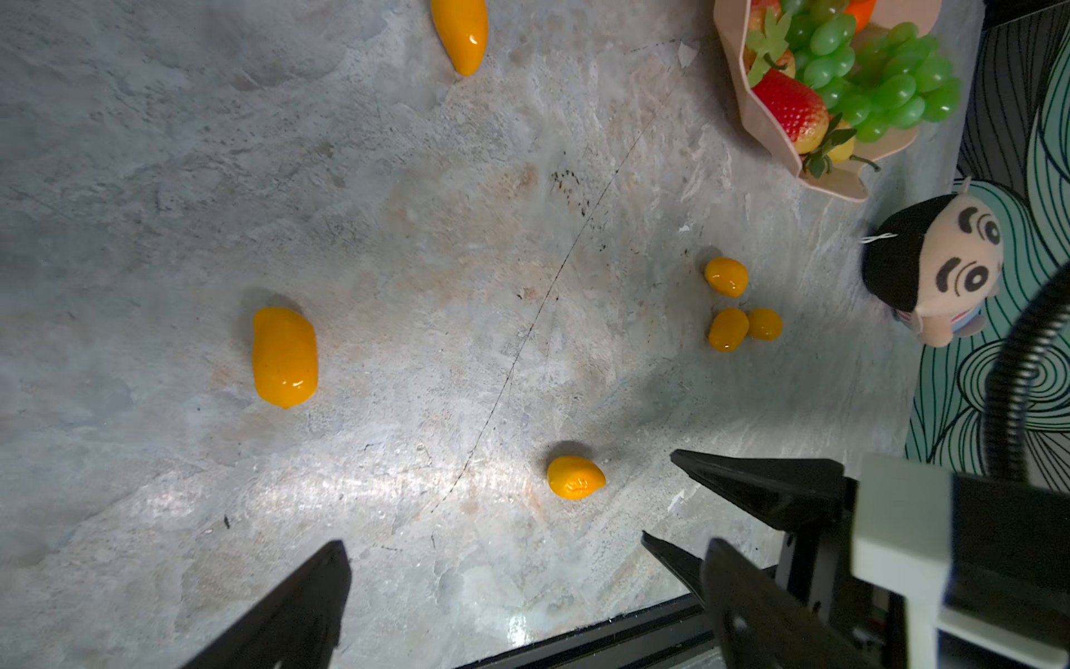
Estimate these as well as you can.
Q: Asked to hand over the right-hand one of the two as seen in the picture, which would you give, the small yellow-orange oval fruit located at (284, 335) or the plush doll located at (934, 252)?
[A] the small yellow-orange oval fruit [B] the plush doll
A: [B] the plush doll
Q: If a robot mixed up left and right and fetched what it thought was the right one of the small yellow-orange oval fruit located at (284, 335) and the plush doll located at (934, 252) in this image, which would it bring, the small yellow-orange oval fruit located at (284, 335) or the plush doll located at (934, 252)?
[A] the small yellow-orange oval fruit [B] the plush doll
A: [A] the small yellow-orange oval fruit
